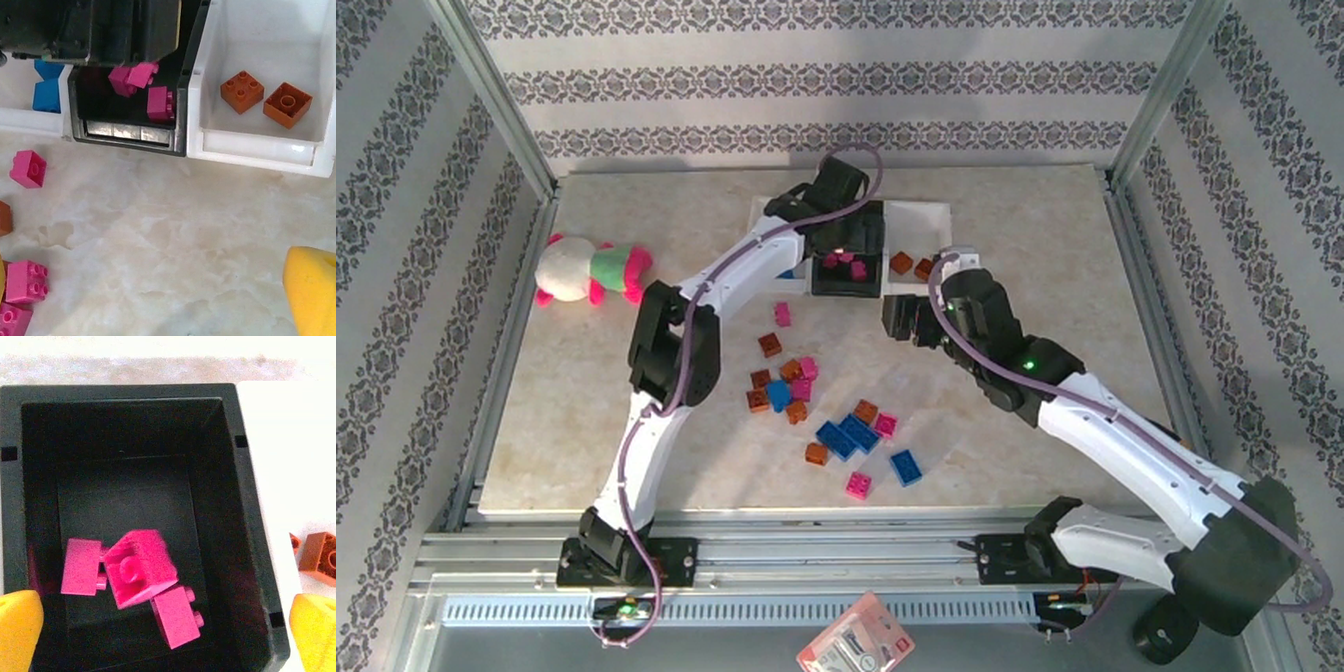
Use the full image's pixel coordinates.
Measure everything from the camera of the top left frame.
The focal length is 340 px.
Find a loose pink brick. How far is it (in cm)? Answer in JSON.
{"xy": [28, 167], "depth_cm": 35.1}
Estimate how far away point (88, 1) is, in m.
0.19
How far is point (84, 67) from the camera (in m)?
0.34
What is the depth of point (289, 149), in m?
0.28
